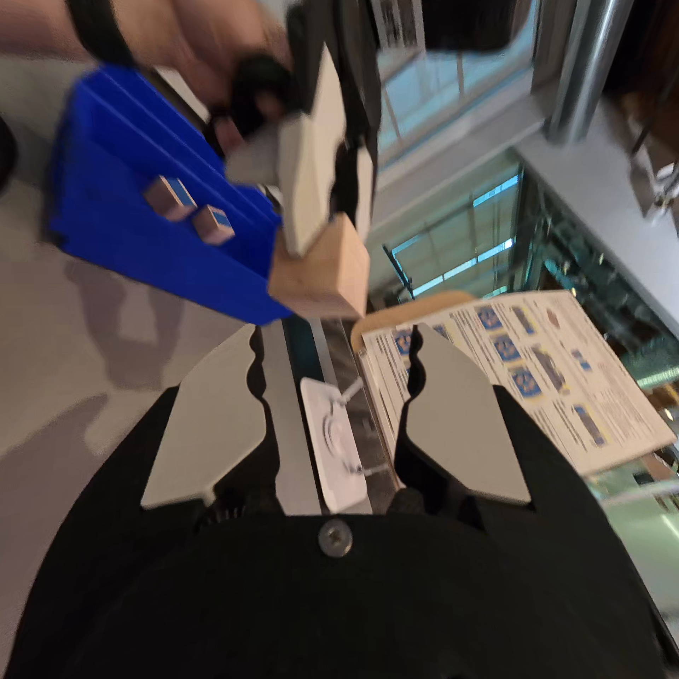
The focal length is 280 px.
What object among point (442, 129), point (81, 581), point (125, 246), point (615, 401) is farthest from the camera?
point (442, 129)

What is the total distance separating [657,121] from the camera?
7.905 ft

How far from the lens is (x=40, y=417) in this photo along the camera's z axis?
20.3 centimetres

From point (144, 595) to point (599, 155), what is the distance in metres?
3.829

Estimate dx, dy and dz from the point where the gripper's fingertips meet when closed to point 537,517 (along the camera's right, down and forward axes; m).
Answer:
(0.041, 0.042, -0.088)

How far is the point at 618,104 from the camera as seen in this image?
8.482 feet

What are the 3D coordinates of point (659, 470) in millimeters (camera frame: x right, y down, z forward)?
(3466, 1420, 3086)

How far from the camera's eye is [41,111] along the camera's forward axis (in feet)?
1.007

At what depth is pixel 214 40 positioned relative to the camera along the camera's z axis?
152 millimetres

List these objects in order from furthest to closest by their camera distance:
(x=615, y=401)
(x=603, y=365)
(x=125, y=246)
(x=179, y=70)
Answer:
1. (x=603, y=365)
2. (x=615, y=401)
3. (x=125, y=246)
4. (x=179, y=70)

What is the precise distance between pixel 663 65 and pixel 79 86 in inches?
160.12

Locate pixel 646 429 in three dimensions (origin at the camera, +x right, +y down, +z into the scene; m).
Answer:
(0.462, 0.135, 0.428)

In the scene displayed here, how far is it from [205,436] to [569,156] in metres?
3.816

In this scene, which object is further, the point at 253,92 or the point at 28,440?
the point at 28,440

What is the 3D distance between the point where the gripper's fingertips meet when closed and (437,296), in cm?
41.4

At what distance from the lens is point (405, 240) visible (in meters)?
4.400

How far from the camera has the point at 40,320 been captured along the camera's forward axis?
22.7 cm

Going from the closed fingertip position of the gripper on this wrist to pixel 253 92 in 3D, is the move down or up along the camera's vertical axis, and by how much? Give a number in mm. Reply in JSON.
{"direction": "up", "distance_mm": 113}

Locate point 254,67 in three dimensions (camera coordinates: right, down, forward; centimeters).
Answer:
(-3.9, -12.6, 13.2)

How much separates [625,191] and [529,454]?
3.532 metres

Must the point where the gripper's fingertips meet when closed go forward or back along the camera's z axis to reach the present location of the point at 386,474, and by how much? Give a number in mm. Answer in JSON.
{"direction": "forward", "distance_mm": 2280}

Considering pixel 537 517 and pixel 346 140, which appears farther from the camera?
pixel 346 140

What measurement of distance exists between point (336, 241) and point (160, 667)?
0.132 metres

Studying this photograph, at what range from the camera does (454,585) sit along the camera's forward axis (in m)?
0.045

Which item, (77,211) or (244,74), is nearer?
(244,74)

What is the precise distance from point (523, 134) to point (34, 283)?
3.863 meters

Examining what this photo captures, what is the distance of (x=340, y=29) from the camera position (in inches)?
5.33
